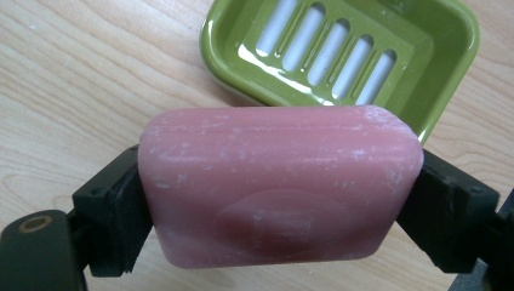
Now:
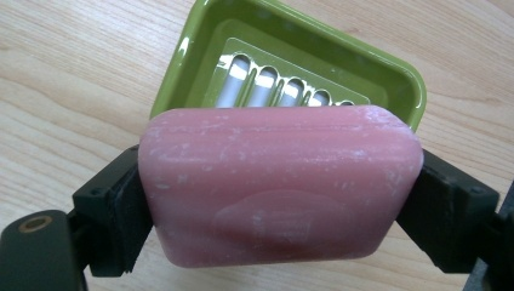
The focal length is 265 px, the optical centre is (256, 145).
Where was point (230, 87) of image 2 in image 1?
[278, 19]
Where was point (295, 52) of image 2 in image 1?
out of view
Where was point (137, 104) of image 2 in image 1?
[179, 31]
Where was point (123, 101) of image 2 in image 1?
[164, 26]
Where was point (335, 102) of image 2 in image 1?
[377, 49]
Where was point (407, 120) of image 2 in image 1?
[455, 67]
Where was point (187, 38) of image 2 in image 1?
out of view
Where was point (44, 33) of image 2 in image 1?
out of view
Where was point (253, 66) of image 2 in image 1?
[303, 0]
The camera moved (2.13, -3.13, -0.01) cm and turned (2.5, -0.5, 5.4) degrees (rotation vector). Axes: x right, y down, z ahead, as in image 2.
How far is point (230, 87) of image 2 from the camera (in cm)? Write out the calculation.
Same point in image 1: (278, 19)
Lens distortion: small
With the camera's turn undone = (278, 19) rotated by (-2.5, 0.5, -5.4) degrees = (269, 31)
Parallax in y = 31 − 87 = -56 px
Pixels from centre = 31 − 145 = -114 px
Depth = (focal length × move down − pixels from centre × move ahead) / parallax = (265 × (-3.13) − (-114) × (-0.01)) / (-56) = (-829.45 − 1.14) / (-56) = -830.59 / (-56) = 14.8 cm
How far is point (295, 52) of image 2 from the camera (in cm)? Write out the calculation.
Same point in image 1: out of view, so can't triangulate
Depth ≈ 14.6 cm
